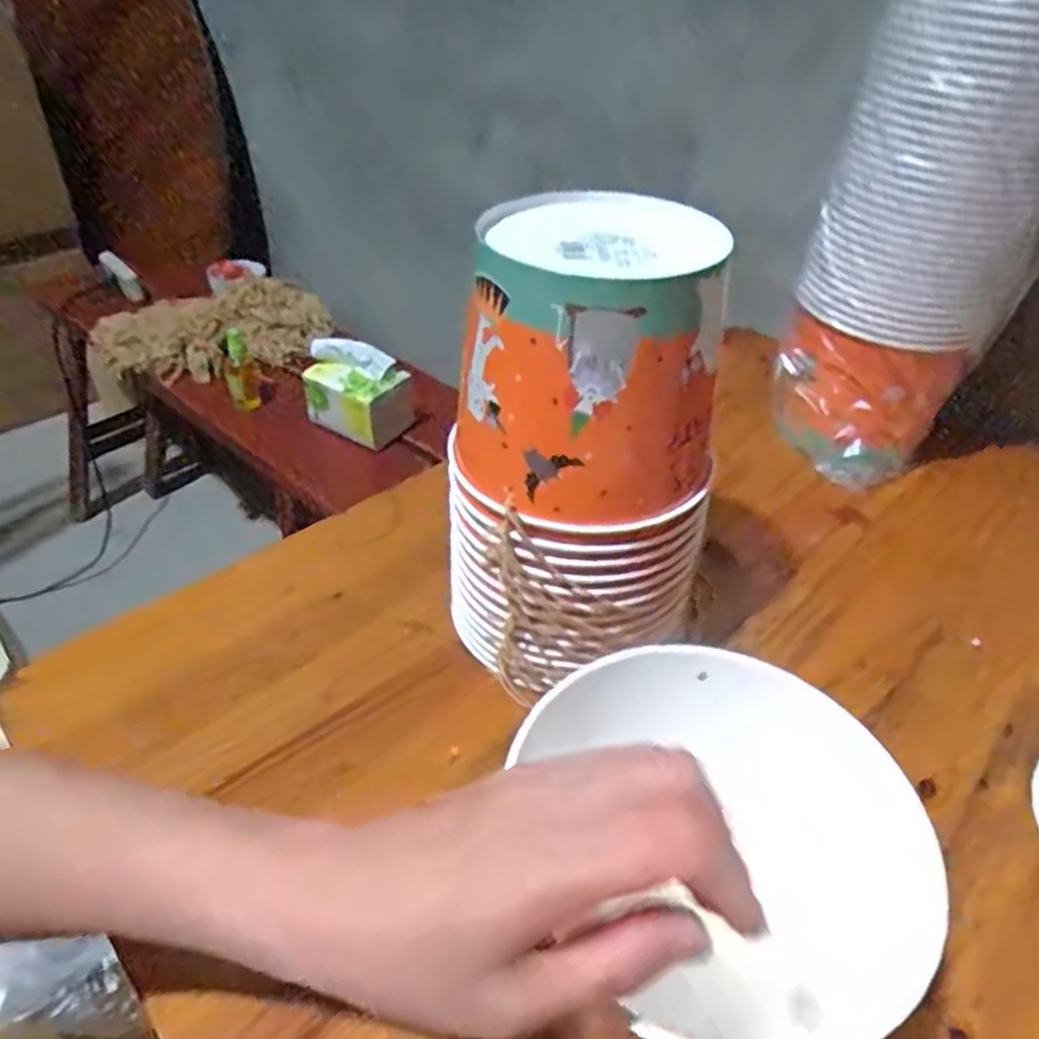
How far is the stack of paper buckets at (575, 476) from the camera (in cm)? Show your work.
Opposite edges: (585, 190), (532, 700)
Physical span ≈ 31.6 cm
Span in pixels = sqrt((585 - 532)^2 + (700 - 190)^2) = 513 px
Focal length ≈ 750 px
Distance from the camera = focal length * physical span / span in pixels = 750 * 31.6 / 513 = 46.2 cm
